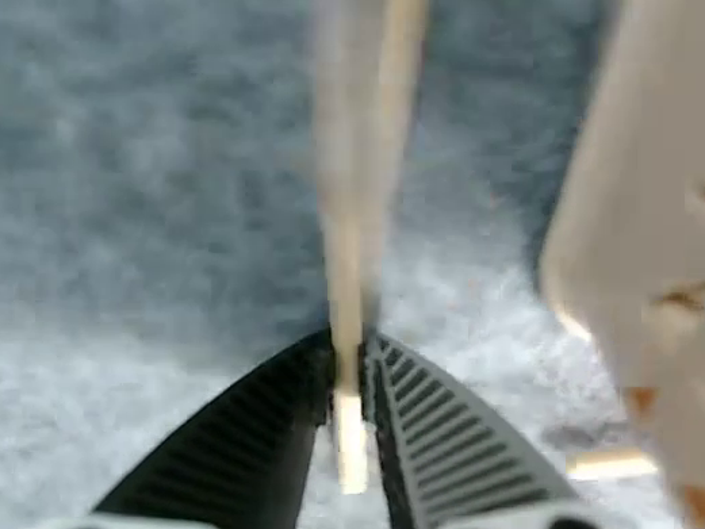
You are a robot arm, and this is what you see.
The real-world distance between the chopstick located at [363, 163] and the basket wall located at [692, 244] is approximately 5.9 cm.
Between the chopstick located at [363, 163] and the basket wall located at [692, 244], the one that lies farther from the camera is the chopstick.
From the lens, the point at [514, 315] is about 14.0 cm away.
The range from the camera to the point at [242, 503] is 8.9 cm.
The straight-line distance between the point at [242, 503] and the point at [265, 194] is 5.7 cm.
From where the picture was taken, the point at [39, 513] is about 16.7 cm away.
Going straight from the point at [248, 422] to the point at [39, 513] covers 10.0 cm.
